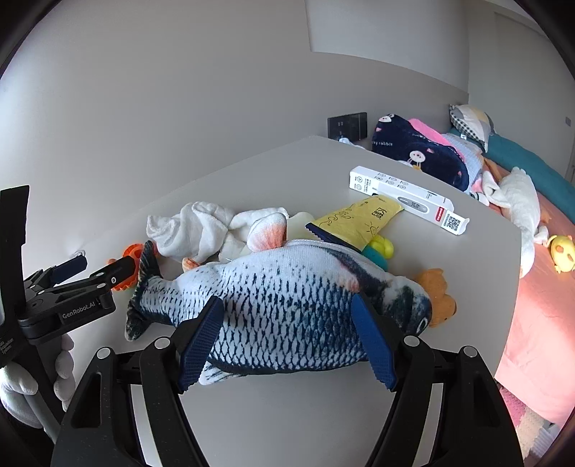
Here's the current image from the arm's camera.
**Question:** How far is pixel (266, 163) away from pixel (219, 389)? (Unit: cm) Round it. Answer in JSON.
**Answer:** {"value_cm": 36}

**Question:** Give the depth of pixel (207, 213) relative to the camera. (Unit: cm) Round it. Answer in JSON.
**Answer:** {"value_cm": 19}

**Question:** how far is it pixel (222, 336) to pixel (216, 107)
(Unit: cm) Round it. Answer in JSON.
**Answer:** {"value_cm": 37}

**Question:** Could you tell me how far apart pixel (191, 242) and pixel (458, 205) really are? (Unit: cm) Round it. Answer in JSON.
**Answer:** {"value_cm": 35}

